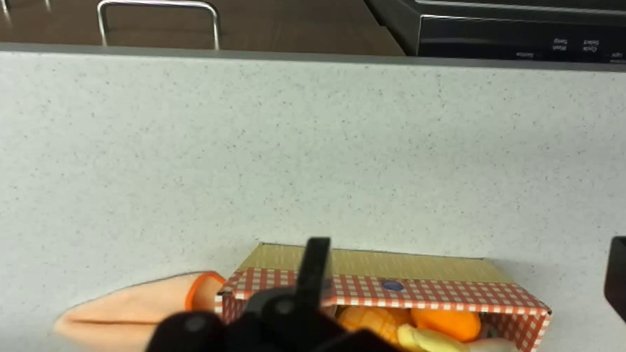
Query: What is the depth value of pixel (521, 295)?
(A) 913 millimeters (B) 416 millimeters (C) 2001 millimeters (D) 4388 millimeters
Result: (B) 416 millimeters
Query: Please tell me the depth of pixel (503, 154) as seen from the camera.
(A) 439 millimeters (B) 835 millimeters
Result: (A) 439 millimeters
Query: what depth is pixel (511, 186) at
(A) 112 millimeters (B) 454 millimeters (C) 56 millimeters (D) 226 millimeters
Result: (B) 454 millimeters
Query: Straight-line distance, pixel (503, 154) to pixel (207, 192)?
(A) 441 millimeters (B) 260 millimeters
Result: (B) 260 millimeters
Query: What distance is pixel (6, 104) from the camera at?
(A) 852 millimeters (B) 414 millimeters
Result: (B) 414 millimeters
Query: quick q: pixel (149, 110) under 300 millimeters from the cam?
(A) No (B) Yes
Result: (A) No
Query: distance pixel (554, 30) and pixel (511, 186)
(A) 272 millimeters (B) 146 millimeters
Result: (B) 146 millimeters
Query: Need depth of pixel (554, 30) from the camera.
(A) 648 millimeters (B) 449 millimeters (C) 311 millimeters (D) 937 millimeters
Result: (B) 449 millimeters
